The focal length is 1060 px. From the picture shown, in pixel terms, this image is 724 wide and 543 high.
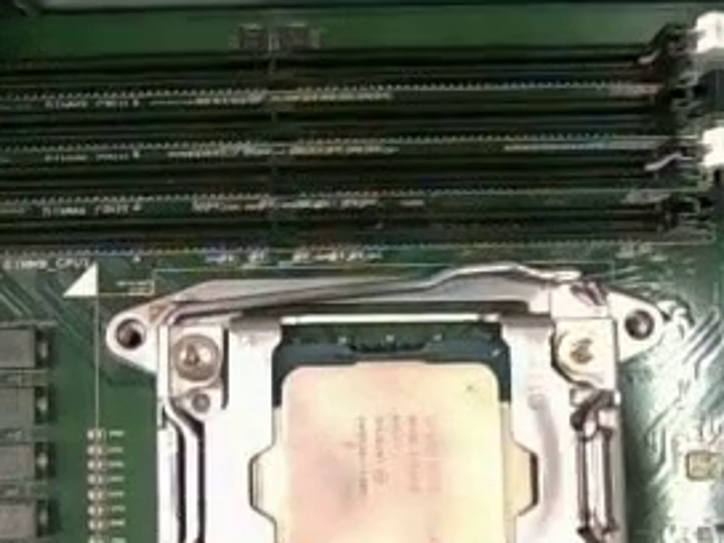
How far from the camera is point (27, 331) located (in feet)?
0.605

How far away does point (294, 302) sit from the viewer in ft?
0.634

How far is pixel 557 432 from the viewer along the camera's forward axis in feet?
0.622

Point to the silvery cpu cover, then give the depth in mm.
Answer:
(219, 485), 184 mm

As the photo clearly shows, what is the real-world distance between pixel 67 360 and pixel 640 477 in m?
0.107

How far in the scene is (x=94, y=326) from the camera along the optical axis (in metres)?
0.192

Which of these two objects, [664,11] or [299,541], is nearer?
[299,541]

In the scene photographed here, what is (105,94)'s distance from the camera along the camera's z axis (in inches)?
7.81

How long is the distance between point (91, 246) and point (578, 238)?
0.295 ft

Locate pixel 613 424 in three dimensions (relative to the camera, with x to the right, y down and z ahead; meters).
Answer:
(0.045, 0.028, 0.192)

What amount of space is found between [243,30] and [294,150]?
2.5 centimetres

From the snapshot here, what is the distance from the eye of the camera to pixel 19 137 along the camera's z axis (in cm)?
19.3

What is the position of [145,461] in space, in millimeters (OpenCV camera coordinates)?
(-40, 35, 189)

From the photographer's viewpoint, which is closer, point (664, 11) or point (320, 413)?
point (320, 413)

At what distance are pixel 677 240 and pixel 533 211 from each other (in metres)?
0.028

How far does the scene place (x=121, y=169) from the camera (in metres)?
0.194

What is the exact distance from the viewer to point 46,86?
19.5cm
